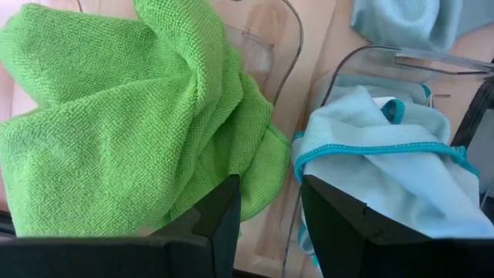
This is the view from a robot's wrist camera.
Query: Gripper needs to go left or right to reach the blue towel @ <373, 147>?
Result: Looks like right.
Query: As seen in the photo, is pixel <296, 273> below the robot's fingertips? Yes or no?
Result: Yes.
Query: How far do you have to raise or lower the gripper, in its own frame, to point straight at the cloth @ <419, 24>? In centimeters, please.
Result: Move 7.6 cm up.
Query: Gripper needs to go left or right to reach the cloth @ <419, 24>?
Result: Looks like right.
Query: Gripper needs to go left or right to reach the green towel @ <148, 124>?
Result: Looks like left.
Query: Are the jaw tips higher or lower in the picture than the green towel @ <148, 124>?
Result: In the picture, the jaw tips appear lower than the green towel @ <148, 124>.
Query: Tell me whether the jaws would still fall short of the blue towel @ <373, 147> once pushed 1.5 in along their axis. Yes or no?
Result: yes
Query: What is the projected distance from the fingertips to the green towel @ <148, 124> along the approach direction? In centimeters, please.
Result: Something like 4.4 cm.
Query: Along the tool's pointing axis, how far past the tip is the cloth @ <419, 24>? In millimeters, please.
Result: It's 126 mm.
